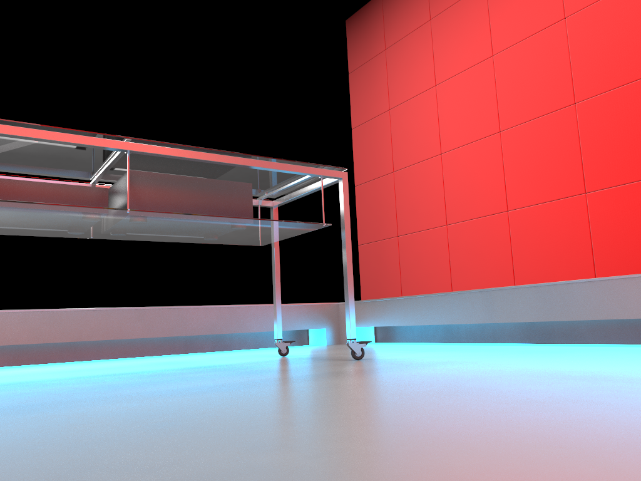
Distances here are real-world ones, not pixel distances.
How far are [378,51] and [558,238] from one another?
2234mm

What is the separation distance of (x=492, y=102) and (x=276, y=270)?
1.95m

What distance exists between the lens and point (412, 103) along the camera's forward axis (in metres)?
4.11

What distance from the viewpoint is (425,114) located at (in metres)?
3.99

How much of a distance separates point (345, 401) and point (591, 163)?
2.50 m

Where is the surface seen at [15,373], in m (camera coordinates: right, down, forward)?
(-1.13, 0.49, 2.06)

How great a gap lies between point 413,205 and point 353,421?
11.1 ft

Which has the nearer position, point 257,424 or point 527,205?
point 257,424

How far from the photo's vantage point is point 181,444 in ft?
2.16

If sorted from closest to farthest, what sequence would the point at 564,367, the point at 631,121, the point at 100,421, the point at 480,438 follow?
the point at 480,438, the point at 100,421, the point at 564,367, the point at 631,121

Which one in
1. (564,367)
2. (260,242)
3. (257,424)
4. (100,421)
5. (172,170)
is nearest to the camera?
(257,424)

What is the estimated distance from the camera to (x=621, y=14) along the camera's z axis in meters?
2.83

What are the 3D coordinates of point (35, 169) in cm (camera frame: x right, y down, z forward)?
(-95, -24, 186)

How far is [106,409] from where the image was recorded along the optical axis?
3.22 ft

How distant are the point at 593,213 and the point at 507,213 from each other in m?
0.54

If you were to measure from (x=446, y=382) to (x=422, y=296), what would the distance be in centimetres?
167

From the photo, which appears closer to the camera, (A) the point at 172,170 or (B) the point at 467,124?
(A) the point at 172,170

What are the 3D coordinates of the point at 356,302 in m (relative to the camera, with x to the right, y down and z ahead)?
(0.21, 0.36, 3.25)

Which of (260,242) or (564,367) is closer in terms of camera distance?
(564,367)

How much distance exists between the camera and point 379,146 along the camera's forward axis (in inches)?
174

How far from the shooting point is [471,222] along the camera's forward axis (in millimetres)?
3588

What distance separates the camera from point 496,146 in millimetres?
3453

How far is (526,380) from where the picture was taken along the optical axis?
1.13 metres
